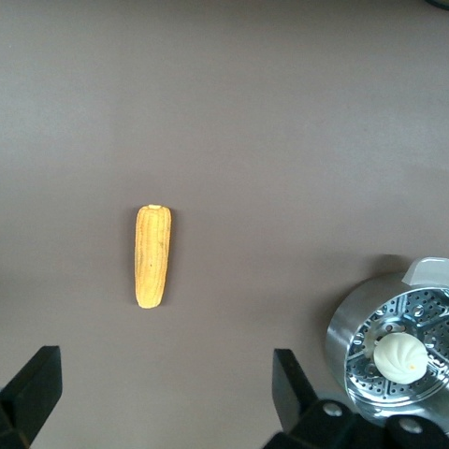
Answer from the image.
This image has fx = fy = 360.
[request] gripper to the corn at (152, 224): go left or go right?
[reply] Left
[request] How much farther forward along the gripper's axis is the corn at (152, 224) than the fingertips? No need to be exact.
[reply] About 0.36 m
